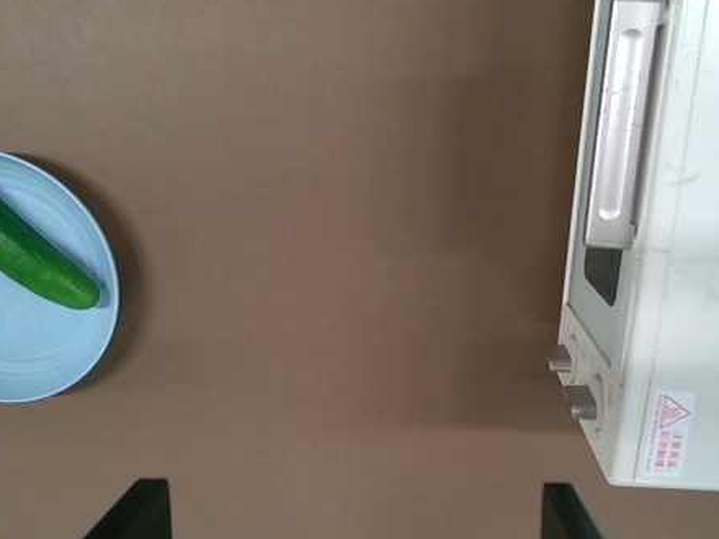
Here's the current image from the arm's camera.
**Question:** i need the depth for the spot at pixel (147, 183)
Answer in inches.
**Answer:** Estimated at 21.8 inches.

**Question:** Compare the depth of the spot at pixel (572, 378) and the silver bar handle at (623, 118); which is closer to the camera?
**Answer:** Closer: the silver bar handle at (623, 118)

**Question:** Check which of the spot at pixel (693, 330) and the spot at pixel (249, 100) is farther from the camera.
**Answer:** I think the spot at pixel (249, 100).

